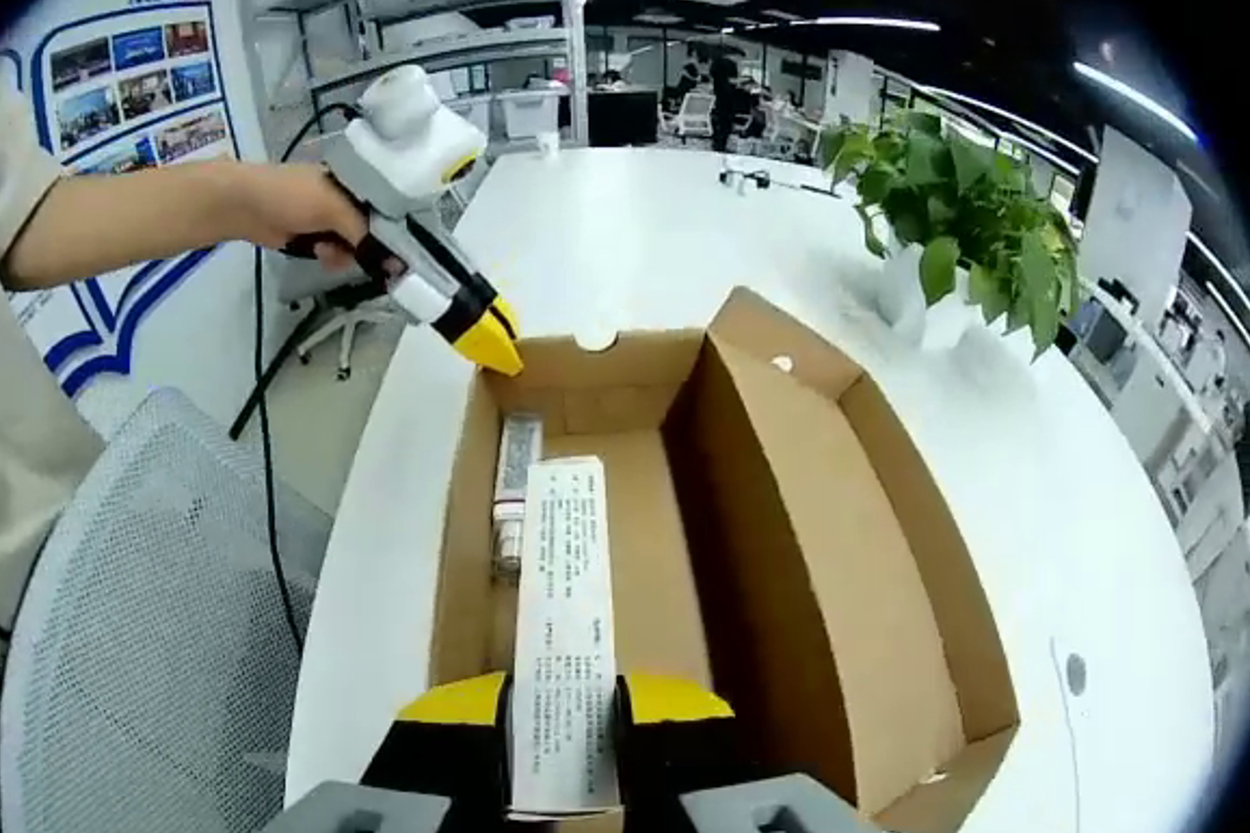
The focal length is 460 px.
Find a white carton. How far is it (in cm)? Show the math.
Position in the image: (563, 615)
Edge pixels: (515, 638), (613, 638)
Size in pixels = 613 - 515 = 98 px
Real size ≈ 2.7 cm
Distance from the camera = focal length · real size / size in pixels = 460 · 2.7 / 98 = 12.7 cm
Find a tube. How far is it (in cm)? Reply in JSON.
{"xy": [513, 483], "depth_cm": 28.3}
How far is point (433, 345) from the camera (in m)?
0.449
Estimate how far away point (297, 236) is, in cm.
21.5
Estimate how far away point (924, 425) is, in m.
0.341
